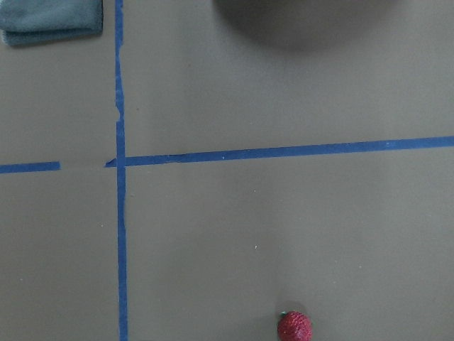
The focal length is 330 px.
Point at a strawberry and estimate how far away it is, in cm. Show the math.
Pixel: (294, 326)
Opposite edges: (278, 326), (311, 326)
Size in the image = 311 - 278 = 33 px
True size: about 3.0 cm
Distance = focal length * true size / size in the image = 330 * 3.0 / 33 = 30.0 cm
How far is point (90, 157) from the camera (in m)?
0.365
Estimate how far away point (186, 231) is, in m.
0.346
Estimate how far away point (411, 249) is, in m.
0.317
